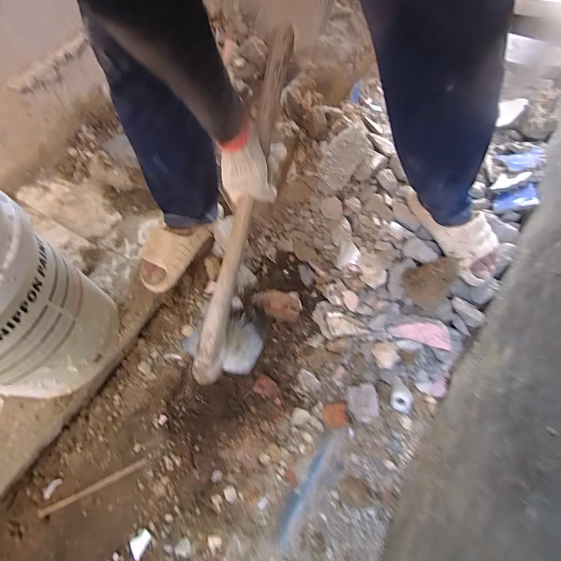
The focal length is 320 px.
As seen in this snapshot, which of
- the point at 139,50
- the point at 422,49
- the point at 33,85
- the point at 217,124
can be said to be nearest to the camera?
the point at 139,50

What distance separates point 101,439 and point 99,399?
88 millimetres

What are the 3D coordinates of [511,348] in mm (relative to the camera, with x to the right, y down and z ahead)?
(402, 119, 561)

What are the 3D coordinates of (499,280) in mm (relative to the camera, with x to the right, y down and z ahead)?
(523, -1, 767)

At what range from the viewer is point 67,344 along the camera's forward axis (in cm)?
59.3

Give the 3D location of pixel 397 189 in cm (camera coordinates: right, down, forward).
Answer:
(30.0, -23.4, 82.6)

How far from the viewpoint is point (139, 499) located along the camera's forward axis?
2.400ft

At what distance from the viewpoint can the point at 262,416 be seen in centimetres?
79.5

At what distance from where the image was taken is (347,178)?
834mm

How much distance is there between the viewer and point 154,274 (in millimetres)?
771

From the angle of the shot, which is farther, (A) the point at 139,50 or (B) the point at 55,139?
(B) the point at 55,139

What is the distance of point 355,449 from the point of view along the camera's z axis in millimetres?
781

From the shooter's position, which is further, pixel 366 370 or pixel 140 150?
pixel 366 370

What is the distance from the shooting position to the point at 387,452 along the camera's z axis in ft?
2.508

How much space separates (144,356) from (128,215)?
1.274 feet

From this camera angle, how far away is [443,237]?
759 millimetres

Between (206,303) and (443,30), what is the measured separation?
717 mm

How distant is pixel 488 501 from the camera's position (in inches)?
16.78

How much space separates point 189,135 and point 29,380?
51.7cm

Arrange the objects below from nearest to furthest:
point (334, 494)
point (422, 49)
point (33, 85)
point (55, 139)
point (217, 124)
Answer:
point (217, 124), point (422, 49), point (334, 494), point (33, 85), point (55, 139)

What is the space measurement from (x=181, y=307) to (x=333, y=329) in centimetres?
40.4

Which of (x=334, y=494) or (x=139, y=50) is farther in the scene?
(x=334, y=494)

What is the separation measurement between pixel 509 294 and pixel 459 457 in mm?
343
